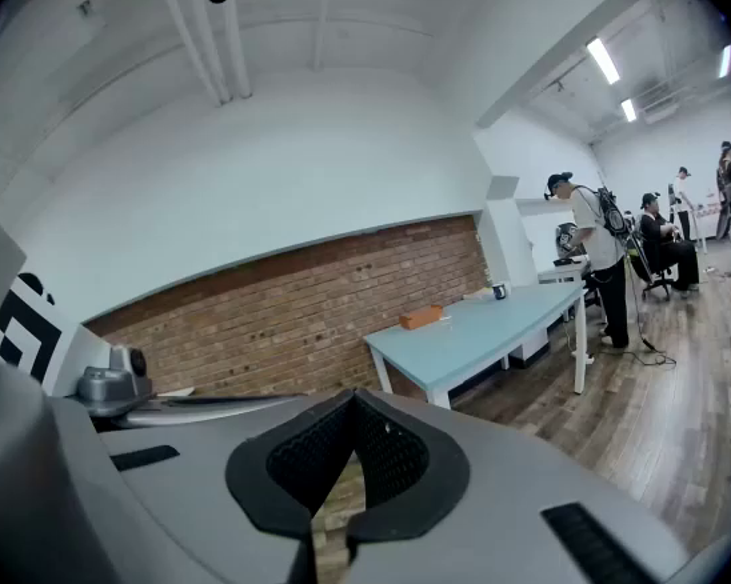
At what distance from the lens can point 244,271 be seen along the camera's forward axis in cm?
115.4

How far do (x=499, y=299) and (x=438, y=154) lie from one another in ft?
4.00

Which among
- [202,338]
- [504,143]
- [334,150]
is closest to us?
[202,338]

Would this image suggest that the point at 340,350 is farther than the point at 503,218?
No

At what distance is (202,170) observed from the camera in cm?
94.4

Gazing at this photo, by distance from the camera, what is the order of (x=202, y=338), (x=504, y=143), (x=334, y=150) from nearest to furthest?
(x=202, y=338) < (x=334, y=150) < (x=504, y=143)

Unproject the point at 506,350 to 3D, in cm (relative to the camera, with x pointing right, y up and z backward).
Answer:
(51.8, -21.1, -64.8)

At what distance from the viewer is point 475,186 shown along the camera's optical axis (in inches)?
57.83

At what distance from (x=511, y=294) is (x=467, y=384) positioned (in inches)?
34.02

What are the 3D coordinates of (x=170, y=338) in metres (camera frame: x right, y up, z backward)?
(-1.301, -0.312, -0.986)

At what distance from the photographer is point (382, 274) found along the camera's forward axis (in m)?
1.39

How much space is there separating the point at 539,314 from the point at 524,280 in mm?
999

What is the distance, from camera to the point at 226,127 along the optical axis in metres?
0.98

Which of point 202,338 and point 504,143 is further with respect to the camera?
point 504,143

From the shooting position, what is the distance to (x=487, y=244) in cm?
157.8

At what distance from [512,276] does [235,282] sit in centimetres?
207.3

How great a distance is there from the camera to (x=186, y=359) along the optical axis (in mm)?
1009

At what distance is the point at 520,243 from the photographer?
1517 millimetres

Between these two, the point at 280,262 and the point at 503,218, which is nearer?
the point at 280,262

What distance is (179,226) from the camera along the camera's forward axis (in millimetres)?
911

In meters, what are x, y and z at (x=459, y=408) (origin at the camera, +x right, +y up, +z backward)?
(0.737, -0.899, -1.366)

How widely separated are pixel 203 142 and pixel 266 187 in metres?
0.65

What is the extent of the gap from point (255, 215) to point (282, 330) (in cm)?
72.4
